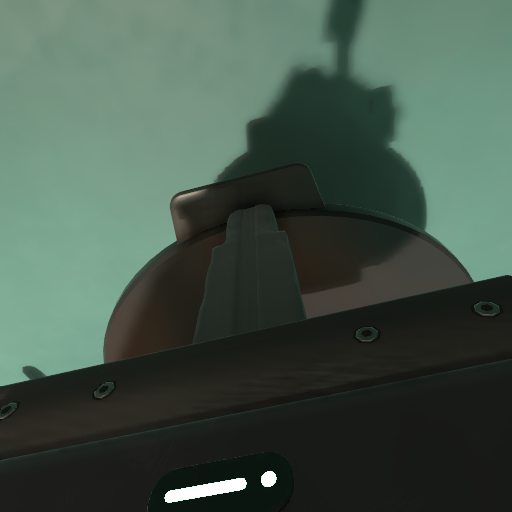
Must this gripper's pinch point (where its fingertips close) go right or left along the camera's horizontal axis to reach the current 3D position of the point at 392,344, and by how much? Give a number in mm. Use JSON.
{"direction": "right", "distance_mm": 23}

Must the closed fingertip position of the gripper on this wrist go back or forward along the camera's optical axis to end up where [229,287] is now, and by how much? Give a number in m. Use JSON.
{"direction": "back", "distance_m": 0.069}

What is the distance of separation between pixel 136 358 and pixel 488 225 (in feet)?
1.594

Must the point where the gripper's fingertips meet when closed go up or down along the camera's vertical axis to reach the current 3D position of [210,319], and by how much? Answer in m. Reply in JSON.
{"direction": "down", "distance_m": 0.030}

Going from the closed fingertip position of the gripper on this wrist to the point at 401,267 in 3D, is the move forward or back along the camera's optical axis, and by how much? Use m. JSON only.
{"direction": "forward", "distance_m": 0.022}

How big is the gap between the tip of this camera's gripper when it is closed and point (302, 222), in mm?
24

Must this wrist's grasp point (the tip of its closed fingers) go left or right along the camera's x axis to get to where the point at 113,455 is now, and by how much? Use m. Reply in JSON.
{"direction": "left", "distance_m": 0.021}

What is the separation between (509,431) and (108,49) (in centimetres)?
36.3

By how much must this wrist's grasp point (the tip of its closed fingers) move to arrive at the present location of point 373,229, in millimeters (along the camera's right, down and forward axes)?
(60, -1, 6)

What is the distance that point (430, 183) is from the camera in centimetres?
41.3

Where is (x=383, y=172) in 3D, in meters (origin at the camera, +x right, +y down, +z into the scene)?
(0.135, -0.088, 0.401)

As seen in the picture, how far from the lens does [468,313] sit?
66 mm

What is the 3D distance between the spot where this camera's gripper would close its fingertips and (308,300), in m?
0.058

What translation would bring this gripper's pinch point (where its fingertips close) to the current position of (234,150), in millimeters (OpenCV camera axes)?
(-21, -92, 190)

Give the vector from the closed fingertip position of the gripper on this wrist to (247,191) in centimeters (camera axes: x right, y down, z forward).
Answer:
(-0.4, -1.8, -0.5)

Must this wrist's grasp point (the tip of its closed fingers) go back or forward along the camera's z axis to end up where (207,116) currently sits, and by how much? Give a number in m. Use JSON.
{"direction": "forward", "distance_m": 0.168}

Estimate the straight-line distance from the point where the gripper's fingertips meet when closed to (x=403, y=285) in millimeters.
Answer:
93

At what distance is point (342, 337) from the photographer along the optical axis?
0.069 metres

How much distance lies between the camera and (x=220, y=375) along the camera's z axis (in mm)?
68

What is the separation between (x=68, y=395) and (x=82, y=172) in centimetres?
35.2
